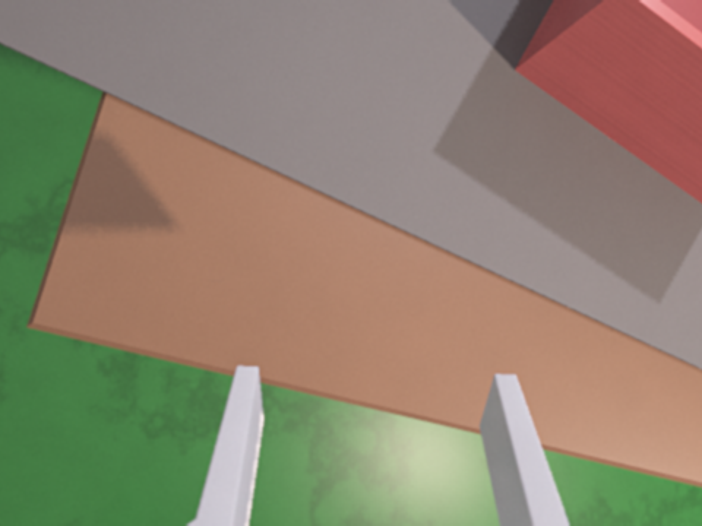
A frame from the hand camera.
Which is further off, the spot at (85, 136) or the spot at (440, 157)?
The spot at (85, 136).
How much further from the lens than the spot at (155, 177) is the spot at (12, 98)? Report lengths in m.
Approx. 0.58 metres.
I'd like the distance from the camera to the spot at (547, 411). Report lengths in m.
Approx. 0.22 metres.
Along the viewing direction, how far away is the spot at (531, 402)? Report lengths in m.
Approx. 0.22 metres.
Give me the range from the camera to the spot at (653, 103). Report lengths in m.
Approx. 0.21 metres.
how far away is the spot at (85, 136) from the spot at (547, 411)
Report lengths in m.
Approx. 0.76 metres.
